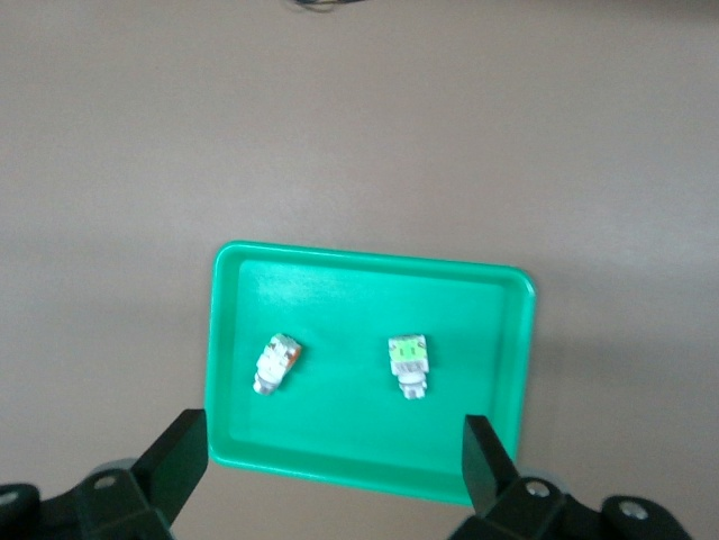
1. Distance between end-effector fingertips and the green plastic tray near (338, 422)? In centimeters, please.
The distance from the fingertips to the green plastic tray is 34.0 centimeters.
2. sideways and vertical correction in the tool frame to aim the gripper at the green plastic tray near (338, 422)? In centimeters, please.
In the end effector's frame, pointing the fingers straight at the green plastic tray near (338, 422) calls for a shift of 1.8 centimeters left and 13.1 centimeters down.
